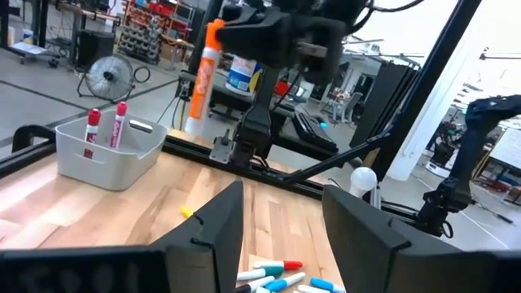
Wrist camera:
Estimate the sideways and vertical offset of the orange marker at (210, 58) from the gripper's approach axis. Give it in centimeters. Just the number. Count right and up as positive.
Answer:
[-6.3, 5.1]
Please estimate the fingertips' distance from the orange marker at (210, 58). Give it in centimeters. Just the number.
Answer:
19.8
